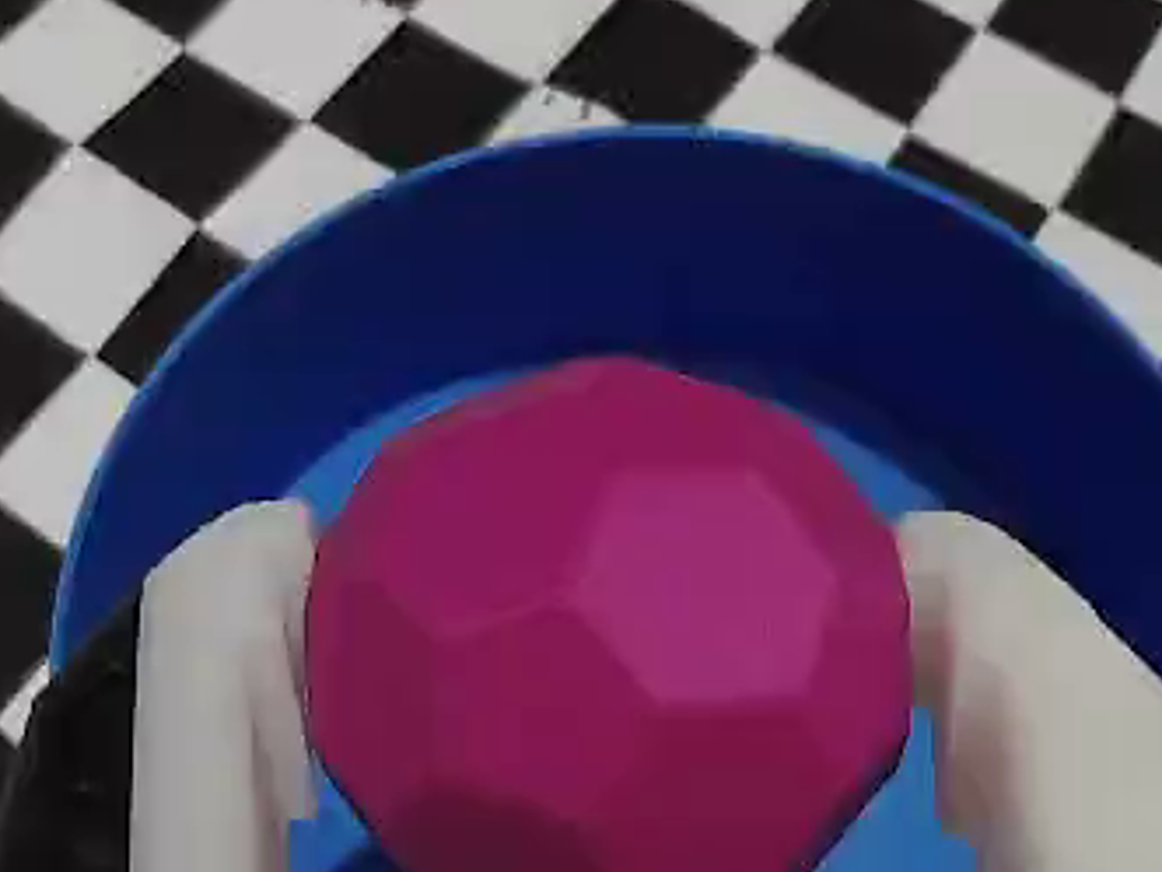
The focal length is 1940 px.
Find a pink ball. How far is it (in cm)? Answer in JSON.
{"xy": [614, 646], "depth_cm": 10.1}
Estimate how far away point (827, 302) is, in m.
0.193
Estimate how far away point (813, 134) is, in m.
0.230
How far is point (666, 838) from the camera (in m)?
0.101
